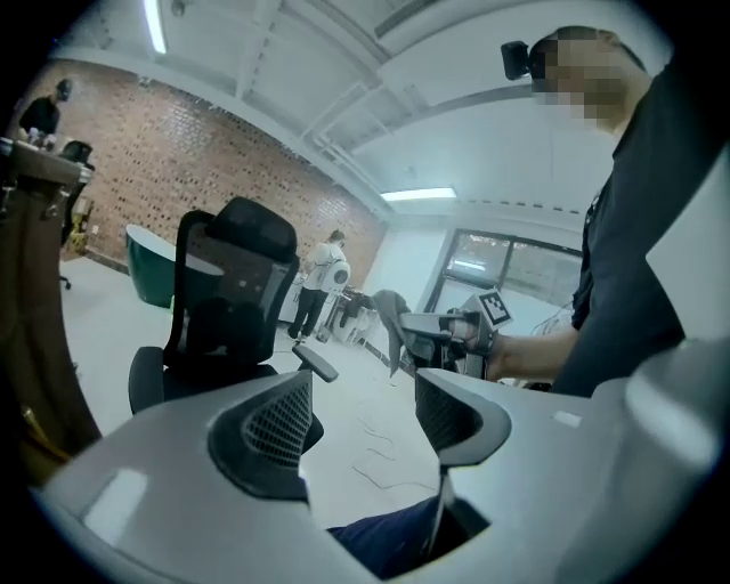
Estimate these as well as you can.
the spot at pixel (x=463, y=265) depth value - 266cm.
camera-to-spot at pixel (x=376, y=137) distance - 172cm.
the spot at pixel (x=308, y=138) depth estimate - 201cm.
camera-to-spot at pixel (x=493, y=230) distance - 233cm.
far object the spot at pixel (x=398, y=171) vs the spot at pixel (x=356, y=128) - The spot at pixel (x=398, y=171).
